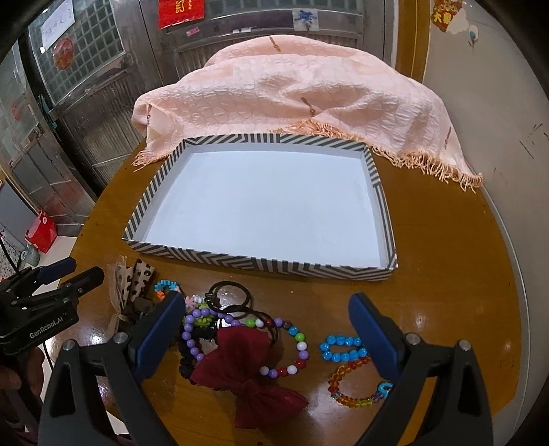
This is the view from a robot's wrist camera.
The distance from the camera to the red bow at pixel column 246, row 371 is 15 cm.
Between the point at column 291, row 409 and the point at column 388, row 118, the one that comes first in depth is the point at column 291, row 409.
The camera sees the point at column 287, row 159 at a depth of 33 cm.
